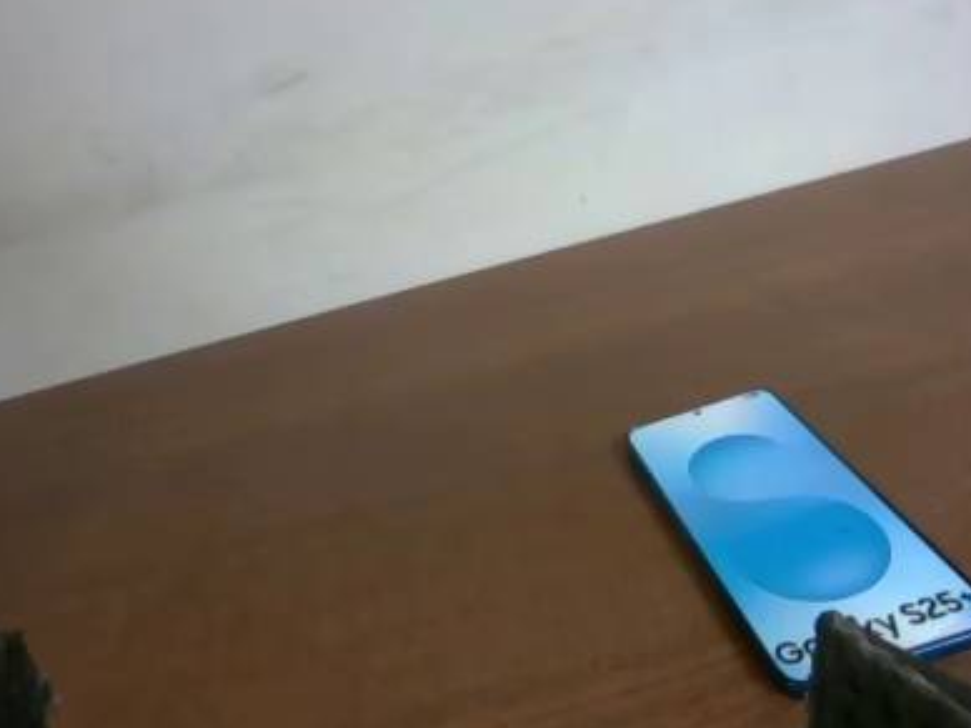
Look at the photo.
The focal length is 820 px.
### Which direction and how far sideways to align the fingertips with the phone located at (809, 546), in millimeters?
right: 144 millimeters

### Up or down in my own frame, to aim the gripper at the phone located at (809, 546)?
down

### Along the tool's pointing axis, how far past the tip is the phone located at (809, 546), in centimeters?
approx. 17.8 centimeters

